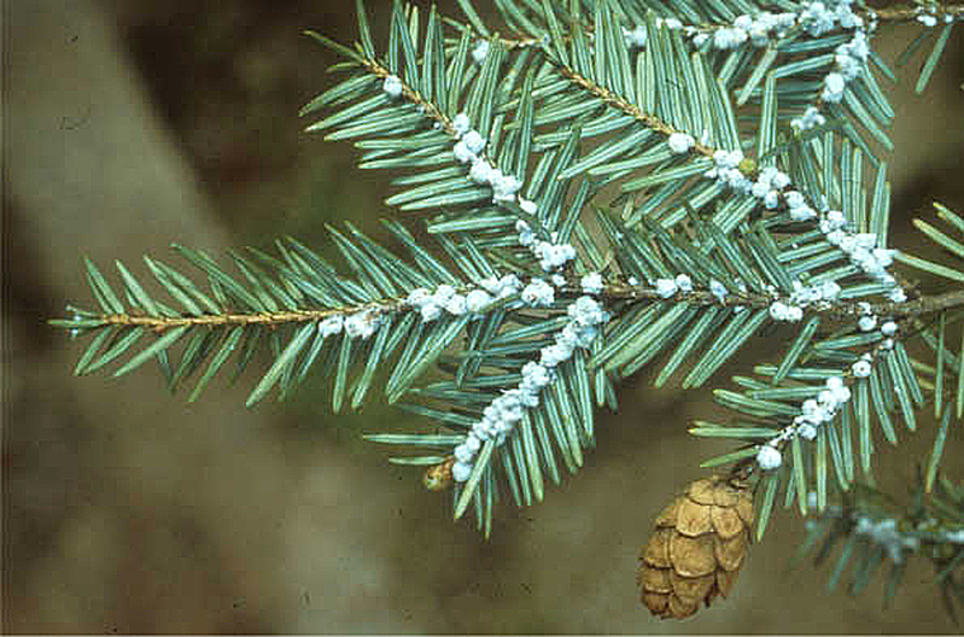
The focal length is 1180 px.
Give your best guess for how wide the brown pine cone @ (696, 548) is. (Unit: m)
0.012m
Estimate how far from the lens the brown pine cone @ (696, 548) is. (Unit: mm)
143mm
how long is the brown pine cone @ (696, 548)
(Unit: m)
0.019m
